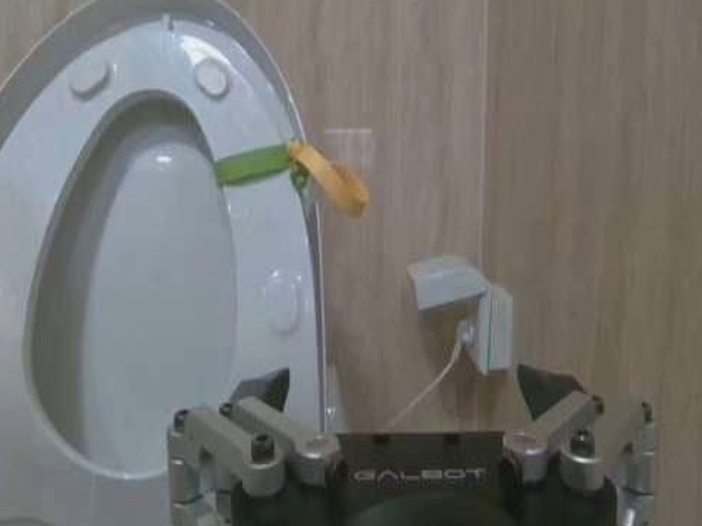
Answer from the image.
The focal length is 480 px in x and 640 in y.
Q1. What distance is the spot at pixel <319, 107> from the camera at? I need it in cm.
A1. approx. 80.5 cm

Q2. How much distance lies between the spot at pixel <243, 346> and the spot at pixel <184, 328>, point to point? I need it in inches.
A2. approx. 4.7 in

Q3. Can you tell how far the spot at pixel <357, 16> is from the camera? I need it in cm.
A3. approx. 80.1 cm

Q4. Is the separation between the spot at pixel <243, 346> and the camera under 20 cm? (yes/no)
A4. no

